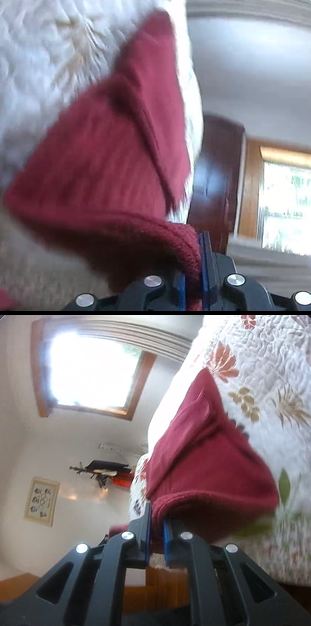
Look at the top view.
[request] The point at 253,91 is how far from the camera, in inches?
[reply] Around 82.3 in.
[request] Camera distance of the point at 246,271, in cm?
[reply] It's about 115.2 cm away.
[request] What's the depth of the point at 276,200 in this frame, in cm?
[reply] The depth is 168.3 cm.
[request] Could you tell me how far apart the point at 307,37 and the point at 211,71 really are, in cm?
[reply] The distance is about 101.5 cm.
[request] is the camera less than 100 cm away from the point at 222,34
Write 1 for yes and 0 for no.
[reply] 0
